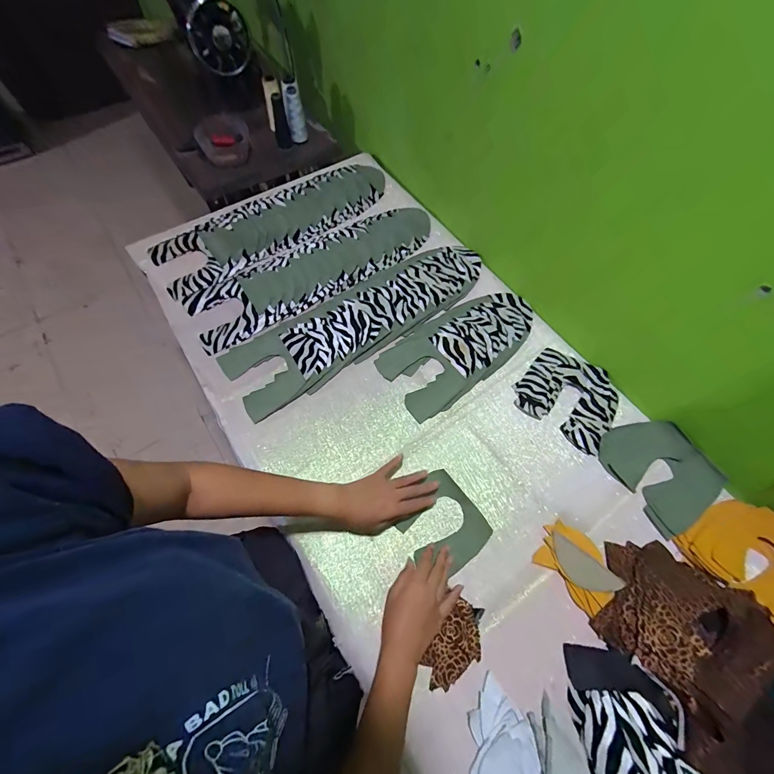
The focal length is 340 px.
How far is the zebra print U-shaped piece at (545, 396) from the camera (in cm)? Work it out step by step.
Edge pixels: (527, 369), (612, 427)
Physical size ≈ 18.3 cm
Size in pixels = √((612 − 527)² + (427 − 369)²) = 103 px
Depth = focal length × physical size ÷ size in pixels = 340 × 18.3 ÷ 103 = 60.4 cm
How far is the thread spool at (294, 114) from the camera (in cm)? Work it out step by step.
Edge pixels: (287, 78), (301, 143)
Physical size ≈ 16.9 cm
Size in pixels = √((301 − 287)² + (143 − 78)²) = 66 px
Depth = focal length × physical size ÷ size in pixels = 340 × 16.9 ÷ 66 = 87.1 cm
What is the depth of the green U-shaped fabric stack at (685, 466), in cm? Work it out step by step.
Edge pixels: (613, 428), (694, 523)
Physical size ≈ 20.5 cm
Size in pixels = √((694 − 613)² + (523 − 428)²) = 125 px
Depth = focal length × physical size ÷ size in pixels = 340 × 20.5 ÷ 125 = 55.8 cm
